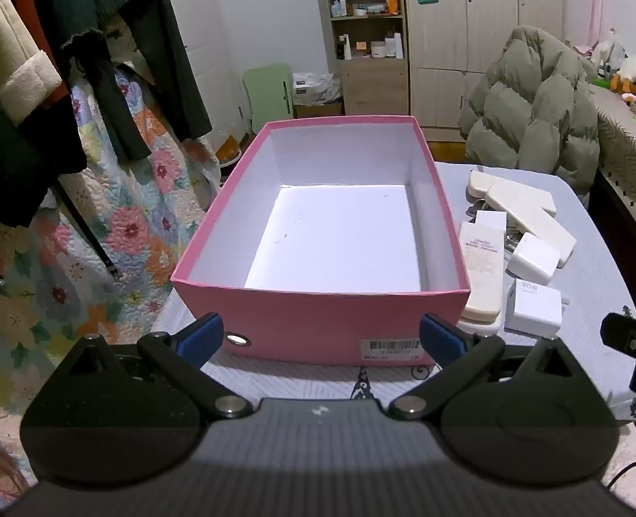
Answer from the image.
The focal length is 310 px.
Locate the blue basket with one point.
Not in view
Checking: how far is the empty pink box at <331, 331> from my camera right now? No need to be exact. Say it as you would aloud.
Eight inches
